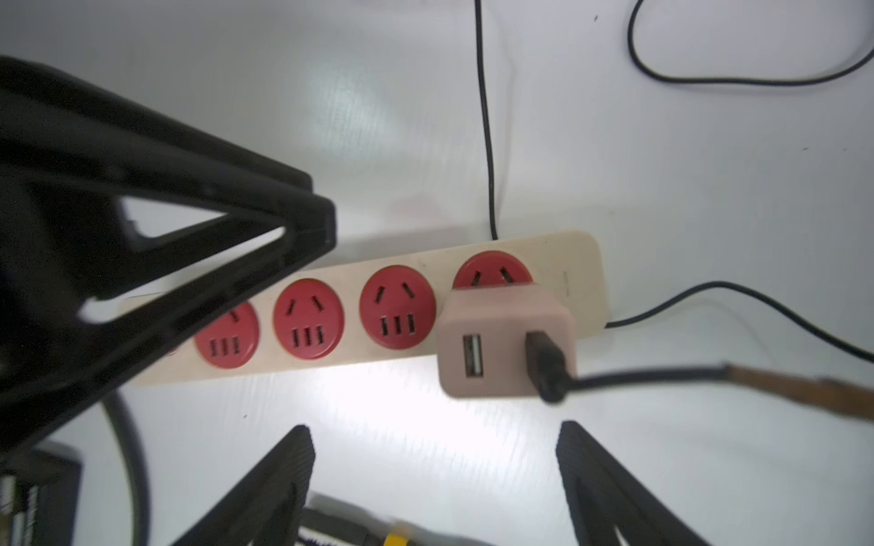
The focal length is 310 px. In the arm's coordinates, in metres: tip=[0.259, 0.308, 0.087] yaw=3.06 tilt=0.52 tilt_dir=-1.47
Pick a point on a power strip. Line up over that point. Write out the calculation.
Power strip: at (560, 258)
Going straight down, the gripper lands at: (449, 371)
Offset right in the picture: about 0.051 m
Offset up in the picture: about 0.057 m
Picture right, in the arm's axes = (cos(yaw), sin(yaw)) = (cos(3.06), sin(3.06)) = (-0.997, 0.082)
Picture up, in the arm's axes = (-sin(yaw), cos(yaw)) = (-0.082, -0.997)
Move = offset right * picture right + offset up * picture up = 0.051 * (-0.997, 0.082) + 0.057 * (-0.082, -0.997) = (-0.056, -0.053) m
New position = tip + move = (0.259, 0.308) + (-0.056, -0.053) = (0.203, 0.255) m
Distance to move = sqrt((-0.056)^2 + (-0.053)^2) = 0.077 m
Lined up already (within 0.02 m)? 0.077 >= 0.02, so no
